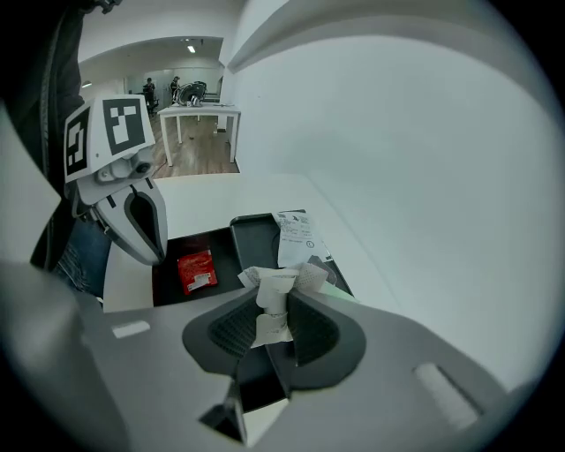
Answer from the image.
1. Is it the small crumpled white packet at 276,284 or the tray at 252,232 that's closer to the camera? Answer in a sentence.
When the small crumpled white packet at 276,284 and the tray at 252,232 are compared by distance to the camera, the closer is the small crumpled white packet.
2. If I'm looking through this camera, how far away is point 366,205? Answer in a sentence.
In this image, the depth of point 366,205 is roughly 323 millimeters.
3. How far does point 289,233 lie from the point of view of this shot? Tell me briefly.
The scene depth at point 289,233 is 191 millimeters.
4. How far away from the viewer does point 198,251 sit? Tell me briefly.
Point 198,251 appears at a camera distance of 209 millimeters.
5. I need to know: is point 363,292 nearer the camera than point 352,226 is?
Yep
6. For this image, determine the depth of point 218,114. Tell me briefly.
The camera is separated from point 218,114 by 1323 millimeters.
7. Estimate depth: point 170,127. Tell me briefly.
The camera sees point 170,127 at a depth of 2460 millimeters.
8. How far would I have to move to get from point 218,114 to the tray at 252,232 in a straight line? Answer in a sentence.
As the crow flies, point 218,114 to the tray at 252,232 is 1931 millimeters.
